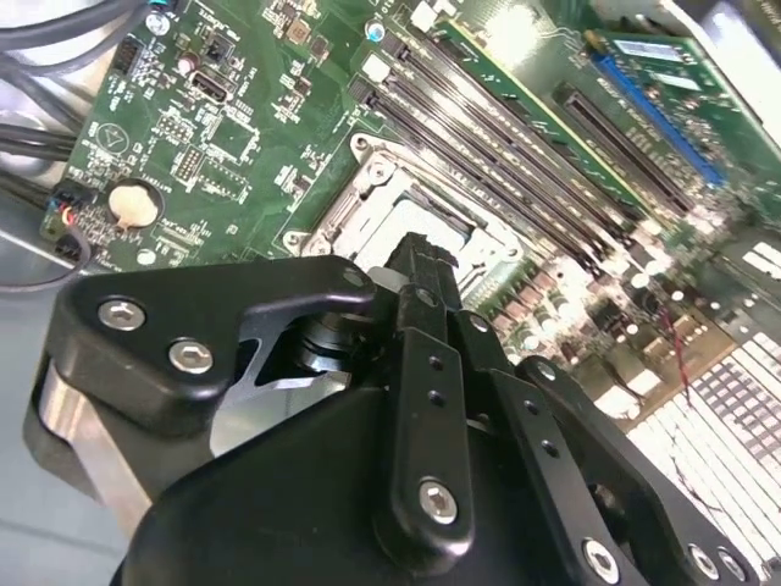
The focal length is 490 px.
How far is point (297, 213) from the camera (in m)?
0.224
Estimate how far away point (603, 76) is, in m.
0.205
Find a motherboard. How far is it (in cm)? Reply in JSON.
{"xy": [570, 149], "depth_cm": 19.6}
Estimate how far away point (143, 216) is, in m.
0.212
